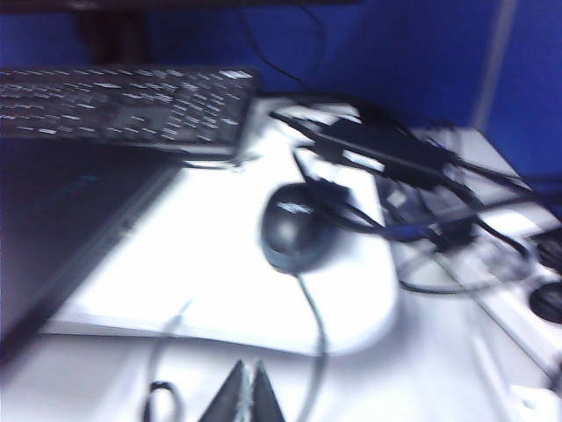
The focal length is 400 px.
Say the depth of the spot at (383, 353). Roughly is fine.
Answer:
Approx. 28 cm
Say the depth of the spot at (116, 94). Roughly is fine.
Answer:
Approx. 47 cm
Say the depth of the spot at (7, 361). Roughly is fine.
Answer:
Approx. 20 cm
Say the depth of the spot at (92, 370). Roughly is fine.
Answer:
Approx. 27 cm
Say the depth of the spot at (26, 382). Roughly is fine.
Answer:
Approx. 26 cm
